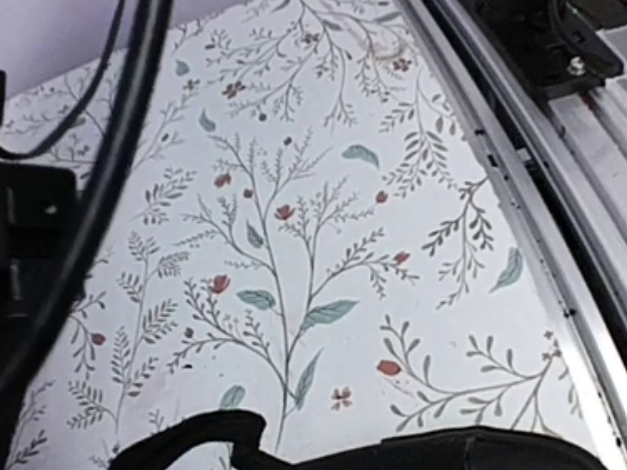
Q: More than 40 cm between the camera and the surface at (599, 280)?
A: no
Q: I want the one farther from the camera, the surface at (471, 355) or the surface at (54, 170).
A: The surface at (471, 355) is farther.
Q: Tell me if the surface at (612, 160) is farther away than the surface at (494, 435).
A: yes
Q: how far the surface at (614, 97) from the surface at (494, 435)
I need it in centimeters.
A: Looks like 23.3 cm.
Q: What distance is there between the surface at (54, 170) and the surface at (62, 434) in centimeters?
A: Close to 22.2 cm.
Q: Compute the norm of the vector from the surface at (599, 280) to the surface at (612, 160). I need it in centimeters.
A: Best guess: 7.1 cm.
